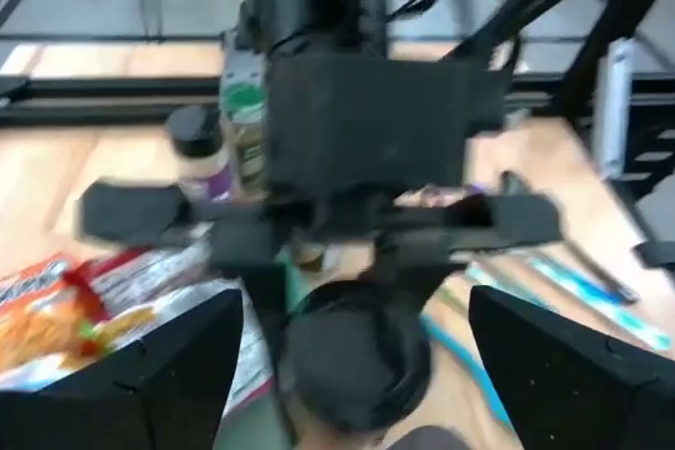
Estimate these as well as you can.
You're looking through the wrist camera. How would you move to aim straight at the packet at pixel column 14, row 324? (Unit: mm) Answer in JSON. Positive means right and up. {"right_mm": -191, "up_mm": -80}
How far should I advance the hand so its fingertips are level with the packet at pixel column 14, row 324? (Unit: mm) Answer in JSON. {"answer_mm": 109}
